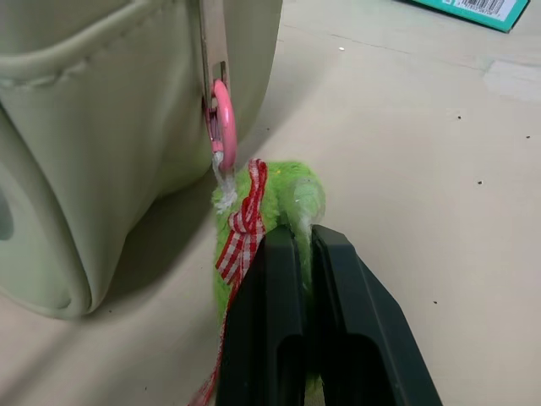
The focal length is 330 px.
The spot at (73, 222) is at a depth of 3 in.
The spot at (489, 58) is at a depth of 10 in.
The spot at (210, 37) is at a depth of 3 in.
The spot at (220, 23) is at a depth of 3 in.
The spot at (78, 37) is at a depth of 2 in.
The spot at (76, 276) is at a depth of 3 in.
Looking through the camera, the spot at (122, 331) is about 4 in away.
